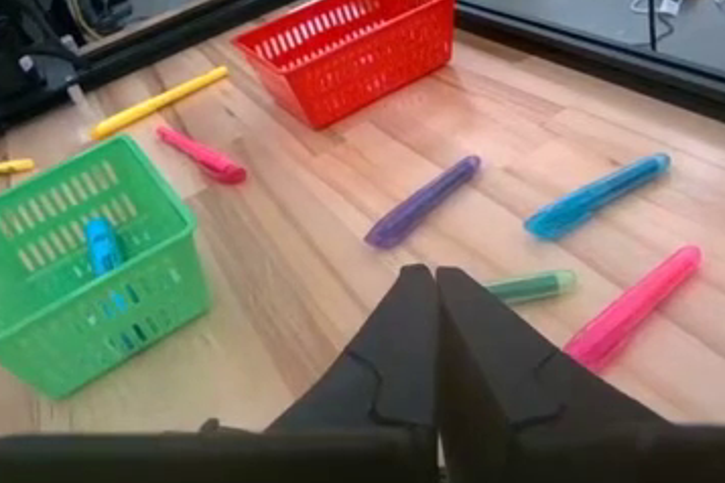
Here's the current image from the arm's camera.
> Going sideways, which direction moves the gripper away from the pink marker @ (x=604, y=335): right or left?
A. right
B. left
B
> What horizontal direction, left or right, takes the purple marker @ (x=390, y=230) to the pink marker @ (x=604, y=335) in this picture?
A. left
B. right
B
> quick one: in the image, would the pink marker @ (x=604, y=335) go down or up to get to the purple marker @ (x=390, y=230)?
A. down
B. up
B
